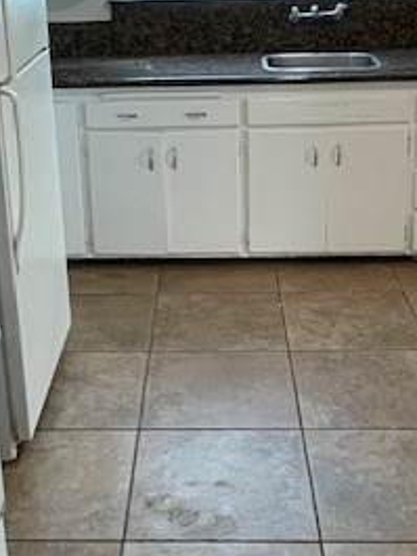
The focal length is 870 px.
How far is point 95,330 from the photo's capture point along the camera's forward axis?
11.2 ft

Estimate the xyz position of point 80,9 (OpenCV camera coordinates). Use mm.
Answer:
(-597, -1248, 3908)

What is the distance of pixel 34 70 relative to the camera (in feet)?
8.43

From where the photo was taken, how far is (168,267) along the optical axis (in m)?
3.92

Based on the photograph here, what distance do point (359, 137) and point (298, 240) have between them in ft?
1.71

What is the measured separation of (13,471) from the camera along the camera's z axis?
104 inches

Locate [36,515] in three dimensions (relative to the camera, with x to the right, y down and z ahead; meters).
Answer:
(-0.47, 0.63, 2.45)

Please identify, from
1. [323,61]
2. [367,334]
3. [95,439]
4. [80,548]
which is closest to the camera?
[80,548]

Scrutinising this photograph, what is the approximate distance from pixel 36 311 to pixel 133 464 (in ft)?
1.74

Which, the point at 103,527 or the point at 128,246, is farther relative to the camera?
the point at 128,246

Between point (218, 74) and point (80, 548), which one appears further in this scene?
point (218, 74)

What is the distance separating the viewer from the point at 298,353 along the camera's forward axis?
3.23 m

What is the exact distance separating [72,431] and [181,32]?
6.63 ft

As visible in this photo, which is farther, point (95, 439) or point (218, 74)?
point (218, 74)

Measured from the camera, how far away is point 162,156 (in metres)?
3.62

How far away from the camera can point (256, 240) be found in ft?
12.4

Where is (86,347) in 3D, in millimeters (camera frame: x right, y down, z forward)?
(-454, 251, 3288)

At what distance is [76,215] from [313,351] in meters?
1.20

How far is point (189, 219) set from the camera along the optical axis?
3.75 m

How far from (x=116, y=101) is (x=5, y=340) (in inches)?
55.4

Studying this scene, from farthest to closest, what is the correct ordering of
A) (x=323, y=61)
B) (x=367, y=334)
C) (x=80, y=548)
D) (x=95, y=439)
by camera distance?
1. (x=323, y=61)
2. (x=367, y=334)
3. (x=95, y=439)
4. (x=80, y=548)

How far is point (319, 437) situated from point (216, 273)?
1245 mm

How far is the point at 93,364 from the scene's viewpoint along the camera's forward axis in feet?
10.4
